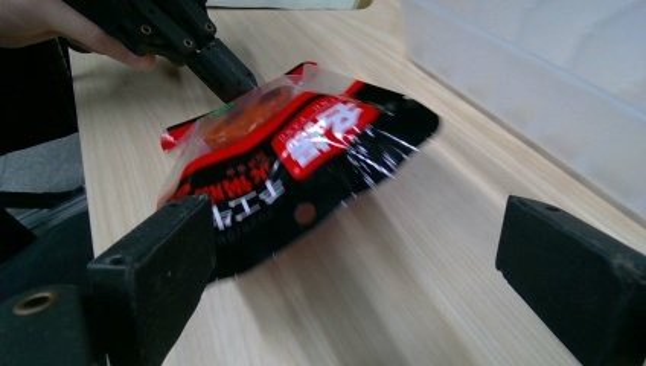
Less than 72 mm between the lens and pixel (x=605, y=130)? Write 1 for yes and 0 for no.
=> 0
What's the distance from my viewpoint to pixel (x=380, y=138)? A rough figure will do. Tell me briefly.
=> Roughly 122 mm from the viewpoint.
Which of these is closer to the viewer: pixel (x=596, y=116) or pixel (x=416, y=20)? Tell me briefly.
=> Pixel (x=596, y=116).
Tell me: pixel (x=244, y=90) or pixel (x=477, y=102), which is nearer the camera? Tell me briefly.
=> Pixel (x=477, y=102) is closer.
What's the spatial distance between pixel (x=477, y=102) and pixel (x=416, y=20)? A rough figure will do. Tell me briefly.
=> My estimate is 57 mm.
